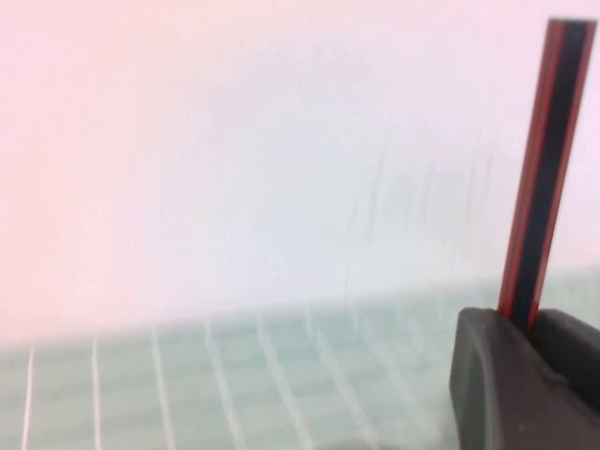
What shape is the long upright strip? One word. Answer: Rectangular
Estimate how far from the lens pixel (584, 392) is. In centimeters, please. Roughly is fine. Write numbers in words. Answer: nine centimetres
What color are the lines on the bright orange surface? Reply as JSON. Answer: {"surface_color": "pale green, not bright orange", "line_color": "white"}
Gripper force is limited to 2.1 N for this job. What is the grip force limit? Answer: 2.1 N
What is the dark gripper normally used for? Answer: Grasping and holding objects
